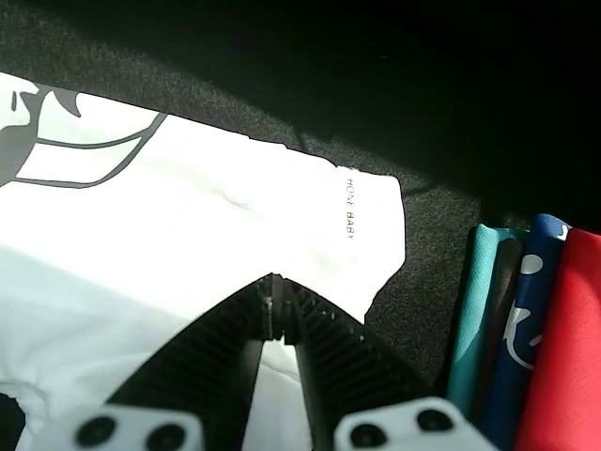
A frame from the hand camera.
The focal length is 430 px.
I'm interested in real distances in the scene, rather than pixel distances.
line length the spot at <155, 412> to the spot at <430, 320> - 0.181 meters
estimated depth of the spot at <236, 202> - 0.202 meters
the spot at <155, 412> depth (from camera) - 0.077 meters
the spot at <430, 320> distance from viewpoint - 0.228 meters
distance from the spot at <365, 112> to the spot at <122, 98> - 0.121 meters
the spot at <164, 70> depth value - 0.209 meters
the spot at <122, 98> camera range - 0.208 meters
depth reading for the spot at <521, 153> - 0.228 meters
